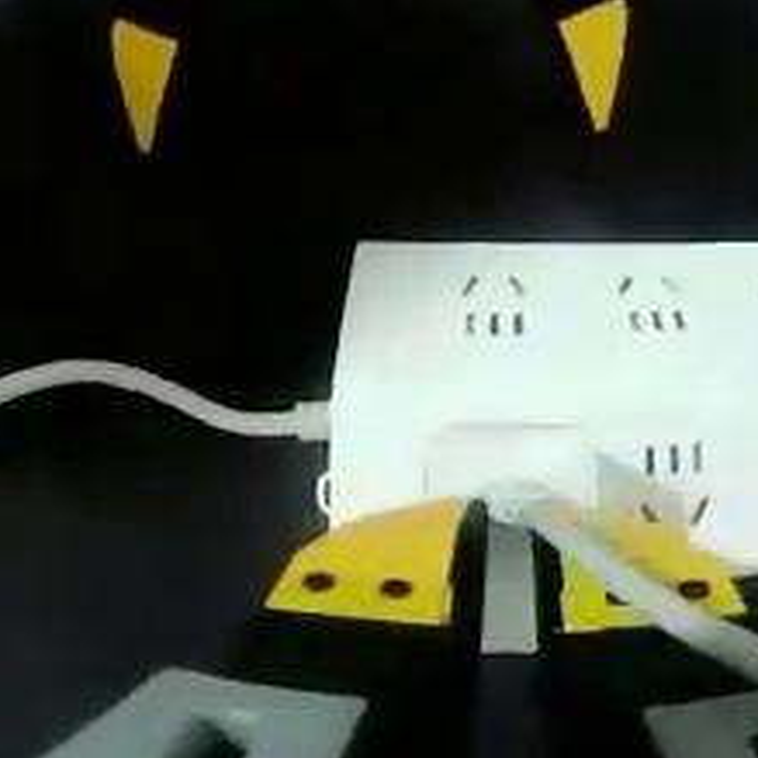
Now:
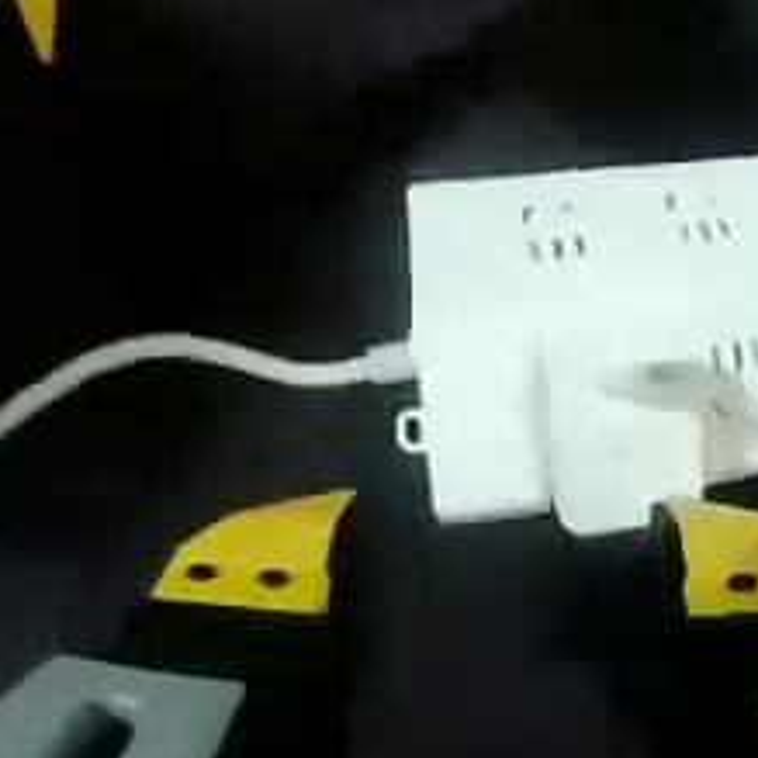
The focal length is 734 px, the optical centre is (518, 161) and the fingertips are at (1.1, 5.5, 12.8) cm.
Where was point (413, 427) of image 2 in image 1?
[327, 489]
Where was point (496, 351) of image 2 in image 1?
[411, 428]
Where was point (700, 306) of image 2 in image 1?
[640, 402]
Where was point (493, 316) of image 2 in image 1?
[414, 390]
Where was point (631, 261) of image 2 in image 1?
[571, 347]
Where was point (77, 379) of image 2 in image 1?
[18, 391]
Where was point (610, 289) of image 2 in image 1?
[543, 374]
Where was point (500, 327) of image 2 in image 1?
[419, 402]
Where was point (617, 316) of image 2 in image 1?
[546, 405]
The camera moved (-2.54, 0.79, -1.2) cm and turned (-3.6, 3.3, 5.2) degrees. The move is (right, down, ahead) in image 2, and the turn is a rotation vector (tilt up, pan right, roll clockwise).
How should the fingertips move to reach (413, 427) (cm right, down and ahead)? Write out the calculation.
In image 1: (327, 489)
Lens distortion: too large to triangulate
Depth by eye ≈ 20.8 cm
Right of the camera ≈ -3.1 cm
Down from the camera ≈ 8.0 cm
From the fingertips = (right, down, depth) - fingertips = (-3.1, 8.0, 20.8) - (1.1, 5.5, 12.8) = (-4.2, 2.5, 8.0) cm
Between the fingers? no
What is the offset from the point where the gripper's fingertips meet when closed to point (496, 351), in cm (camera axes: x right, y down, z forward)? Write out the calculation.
In image 1: (411, 428)
Lens distortion: significant, but it mostly cancels in the depth
Without the rotation = (411, 428) rotated by (3.6, -3.3, -5.2) degrees = (393, 389)
Parallax in x = 393 - 496 = -103 px
Pixels from centre = 393 - 518 = -125 px
Depth = (focal length * move right - pixels from centre * move ahead) / parallax = (734 * (-2.54) - (-125) * (-1.2)) / (-103) = (-1864.36 - 150) / (-103) = -2014.36 / (-103) = 19.6 cm
Right of the camera ≈ -0.6 cm
Down from the camera ≈ 5.2 cm
From the fingertips = (right, down, depth) - fingertips = (-0.6, 5.2, 19.6) - (1.1, 5.5, 12.8) = (-1.7, -0.3, 6.8) cm
Between the fingers? no
